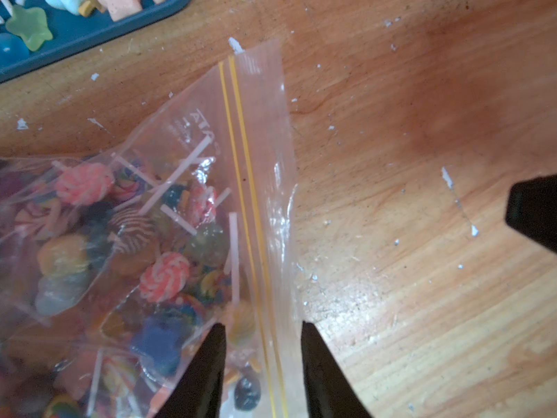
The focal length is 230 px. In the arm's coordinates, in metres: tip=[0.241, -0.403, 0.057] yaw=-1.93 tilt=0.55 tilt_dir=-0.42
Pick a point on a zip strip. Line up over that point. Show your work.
Zip strip: pixel (263, 341)
Spot straight below the gripper: (257, 301)
Gap right in the picture ~ 0.004 m
Gap up in the picture ~ -0.021 m
Picture right, in the arm's axes = (cos(yaw), sin(yaw)) = (cos(-1.93), sin(-1.93)) = (-0.352, -0.936)
Picture up, in the arm's axes = (-sin(yaw), cos(yaw)) = (0.936, -0.352)
Move = gap right * picture right + gap up * picture up = 0.004 * (-0.352, -0.936) + (-0.021) * (0.936, -0.352) = (-0.021, 0.004) m
New position = tip + move = (0.241, -0.403) + (-0.021, 0.004) = (0.220, -0.399) m
Distance to move = sqrt((-0.021)**2 + 0.004**2) = 0.021 m
Lined up before the move (within 0.02 m)? 0.021 >= 0.02, so no
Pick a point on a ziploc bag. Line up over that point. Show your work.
Ziploc bag: pixel (71, 317)
Spot straight below the gripper: (257, 301)
Gap right in the picture ~ -0.091 m
Gap up in the picture ~ 0.000 m
Picture right, in the arm's axes = (cos(yaw), sin(yaw)) = (cos(-1.93), sin(-1.93)) = (-0.352, -0.936)
Picture up, in the arm's axes = (-sin(yaw), cos(yaw)) = (0.936, -0.352)
Move = gap right * picture right + gap up * picture up = -0.091 * (-0.352, -0.936) + 0.000 * (0.936, -0.352) = (0.032, 0.085) m
New position = tip + move = (0.241, -0.403) + (0.032, 0.085) = (0.273, -0.318) m
Distance to move = sqrt(0.032**2 + 0.085**2) = 0.091 m
Lined up before the move (within 0.02 m)? 0.091 >= 0.02, so no
